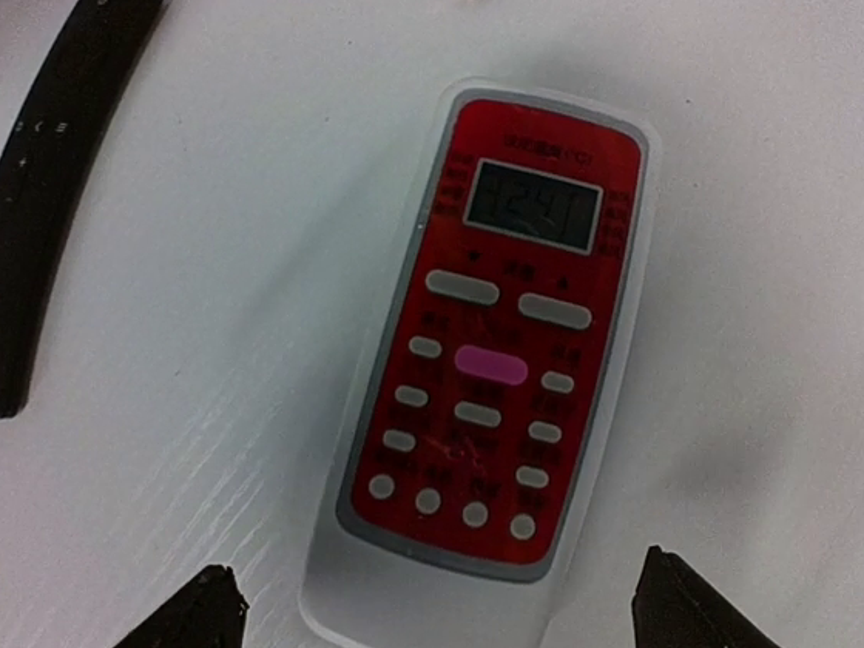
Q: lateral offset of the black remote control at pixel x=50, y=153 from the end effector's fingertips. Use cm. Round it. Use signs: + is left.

12

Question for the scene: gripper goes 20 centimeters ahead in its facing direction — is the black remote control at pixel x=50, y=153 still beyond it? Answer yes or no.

No.

